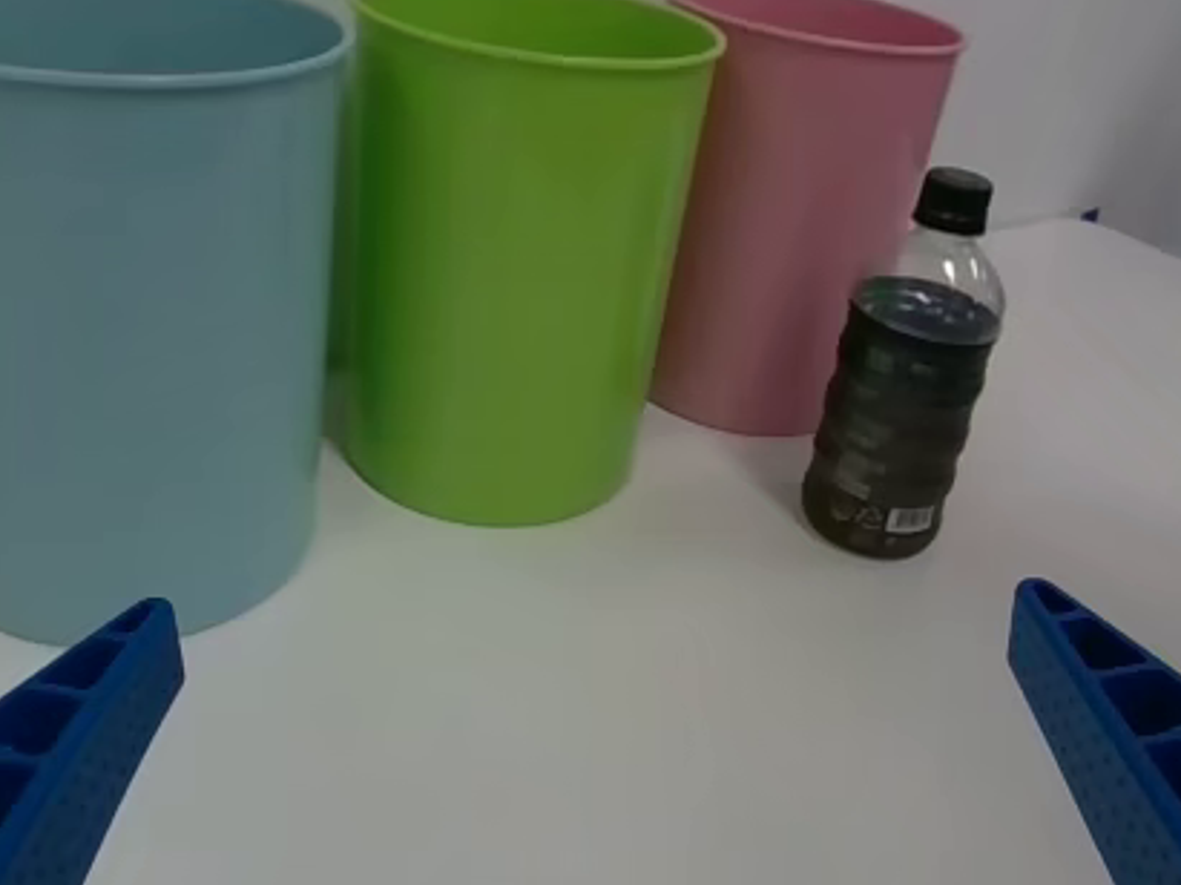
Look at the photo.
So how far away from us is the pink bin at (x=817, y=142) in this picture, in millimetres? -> Around 539 mm.
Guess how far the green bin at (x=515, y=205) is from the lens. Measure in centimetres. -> Around 44 cm.
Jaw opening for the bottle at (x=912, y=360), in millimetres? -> Around 60 mm.
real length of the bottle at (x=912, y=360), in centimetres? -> Around 18 cm.
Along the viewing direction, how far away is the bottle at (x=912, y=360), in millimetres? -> Around 469 mm.
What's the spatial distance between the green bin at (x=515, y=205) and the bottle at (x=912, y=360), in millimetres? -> Around 176 mm.
